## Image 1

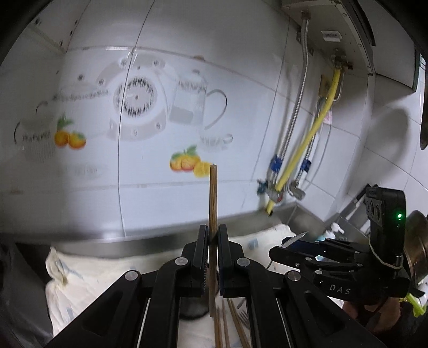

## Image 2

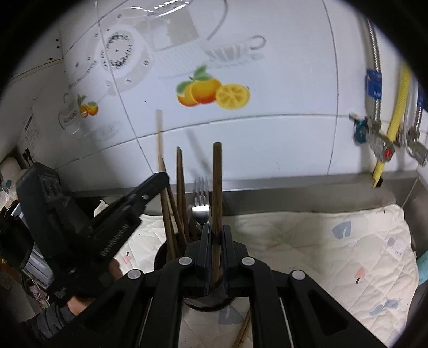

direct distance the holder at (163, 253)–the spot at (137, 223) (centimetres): 11.2
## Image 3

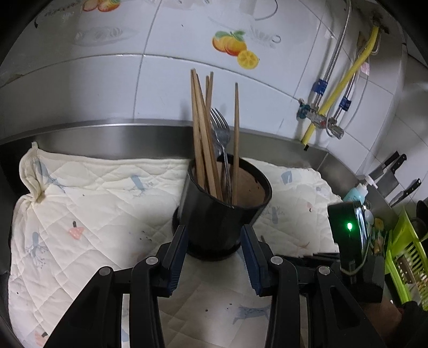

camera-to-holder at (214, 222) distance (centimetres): 16.7
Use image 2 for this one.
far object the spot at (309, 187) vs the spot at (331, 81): spot at (309, 187)
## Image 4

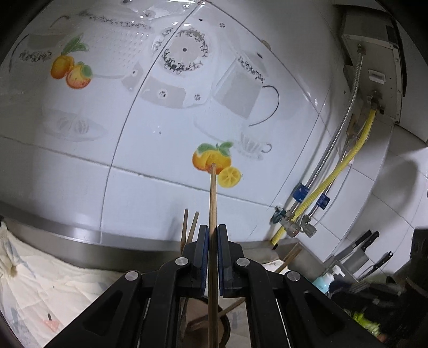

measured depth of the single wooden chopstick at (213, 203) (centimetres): 15.1
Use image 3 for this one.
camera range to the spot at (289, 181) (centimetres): 41.7
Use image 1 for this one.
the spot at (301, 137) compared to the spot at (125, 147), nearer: spot at (125, 147)
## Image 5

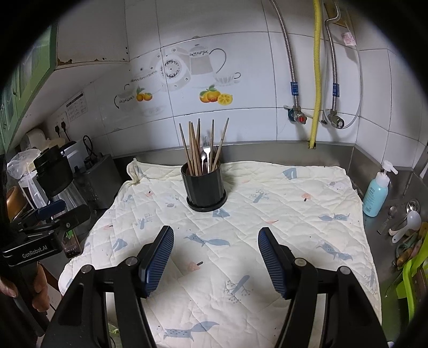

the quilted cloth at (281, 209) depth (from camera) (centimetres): 39.6
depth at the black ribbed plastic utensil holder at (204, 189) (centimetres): 39.8
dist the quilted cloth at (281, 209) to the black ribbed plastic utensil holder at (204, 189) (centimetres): 20.3
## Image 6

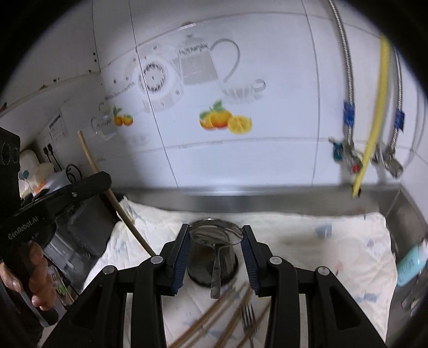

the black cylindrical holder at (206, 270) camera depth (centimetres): 25.4
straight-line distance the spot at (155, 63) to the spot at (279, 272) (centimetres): 35.8
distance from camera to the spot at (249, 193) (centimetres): 35.3
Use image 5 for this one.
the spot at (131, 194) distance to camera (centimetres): 54.1
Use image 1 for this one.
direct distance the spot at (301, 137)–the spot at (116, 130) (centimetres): 51.6
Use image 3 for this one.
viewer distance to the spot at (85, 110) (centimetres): 18.1
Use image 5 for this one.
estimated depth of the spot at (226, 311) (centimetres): 21.4
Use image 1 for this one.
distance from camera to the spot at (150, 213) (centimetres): 33.8
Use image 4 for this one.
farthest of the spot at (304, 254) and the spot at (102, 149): spot at (304, 254)
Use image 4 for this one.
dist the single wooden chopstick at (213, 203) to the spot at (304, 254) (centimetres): 56.7
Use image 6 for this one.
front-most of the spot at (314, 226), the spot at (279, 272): spot at (279, 272)
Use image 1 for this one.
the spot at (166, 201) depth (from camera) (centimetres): 34.4
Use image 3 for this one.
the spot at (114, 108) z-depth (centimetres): 20.4
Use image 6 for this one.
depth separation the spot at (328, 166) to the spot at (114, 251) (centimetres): 10.8
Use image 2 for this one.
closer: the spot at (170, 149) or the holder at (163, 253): holder at (163, 253)
